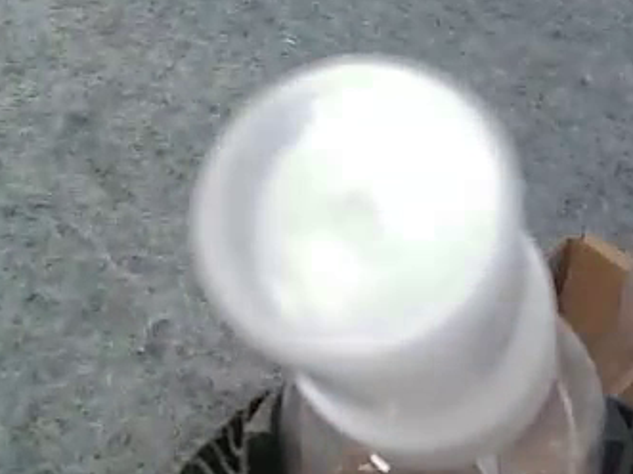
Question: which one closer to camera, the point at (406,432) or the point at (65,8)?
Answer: The point at (406,432).

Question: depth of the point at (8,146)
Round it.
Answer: 31 cm.

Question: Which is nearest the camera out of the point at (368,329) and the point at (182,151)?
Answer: The point at (368,329).

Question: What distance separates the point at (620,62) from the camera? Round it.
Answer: 36 cm.

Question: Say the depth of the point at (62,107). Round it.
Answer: 32 cm.

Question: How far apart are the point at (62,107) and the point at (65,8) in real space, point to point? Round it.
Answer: 6 cm.

